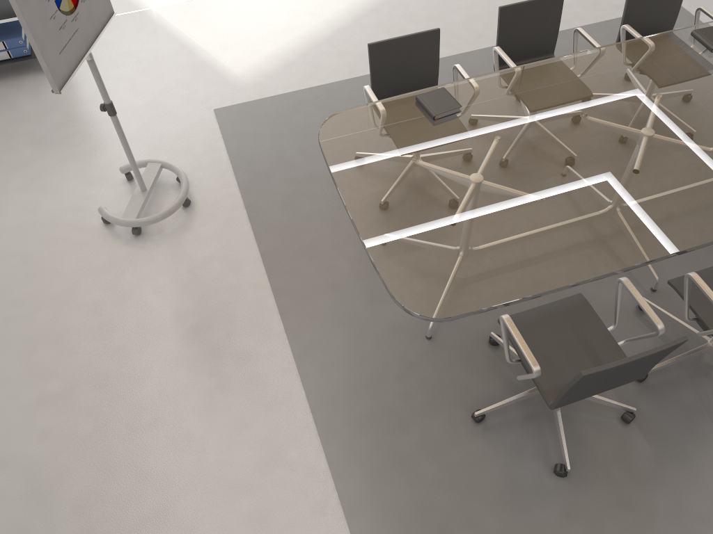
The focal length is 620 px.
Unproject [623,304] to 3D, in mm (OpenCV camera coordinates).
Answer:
(1385, 197, 3202)

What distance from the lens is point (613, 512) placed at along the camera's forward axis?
2567 millimetres

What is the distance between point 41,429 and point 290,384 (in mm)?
1162

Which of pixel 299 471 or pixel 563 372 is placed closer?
pixel 563 372

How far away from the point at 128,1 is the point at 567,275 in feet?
14.2

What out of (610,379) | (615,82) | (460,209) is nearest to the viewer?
(610,379)

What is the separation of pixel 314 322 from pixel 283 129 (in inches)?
61.2

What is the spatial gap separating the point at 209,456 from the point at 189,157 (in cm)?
202

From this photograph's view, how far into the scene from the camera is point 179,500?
2.64 meters

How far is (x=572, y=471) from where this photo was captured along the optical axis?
105 inches

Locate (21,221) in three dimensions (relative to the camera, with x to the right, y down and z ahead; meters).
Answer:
(-1.99, -0.27, 3.67)

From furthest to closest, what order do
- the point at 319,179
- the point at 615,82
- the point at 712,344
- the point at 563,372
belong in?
the point at 319,179, the point at 615,82, the point at 712,344, the point at 563,372

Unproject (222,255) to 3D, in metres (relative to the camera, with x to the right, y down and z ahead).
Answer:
(-0.75, -0.06, 3.47)

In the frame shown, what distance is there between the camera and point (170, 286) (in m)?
3.35

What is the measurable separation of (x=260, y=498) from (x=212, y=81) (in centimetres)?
305

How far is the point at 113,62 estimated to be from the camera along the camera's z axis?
15.3 ft

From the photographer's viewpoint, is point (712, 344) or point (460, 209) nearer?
point (460, 209)

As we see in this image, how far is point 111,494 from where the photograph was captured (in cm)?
267

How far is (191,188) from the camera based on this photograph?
3.81 m

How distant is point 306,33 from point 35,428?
11.3 ft

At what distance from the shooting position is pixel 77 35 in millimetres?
2823

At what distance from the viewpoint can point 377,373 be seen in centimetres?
299

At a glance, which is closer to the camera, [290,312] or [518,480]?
[518,480]
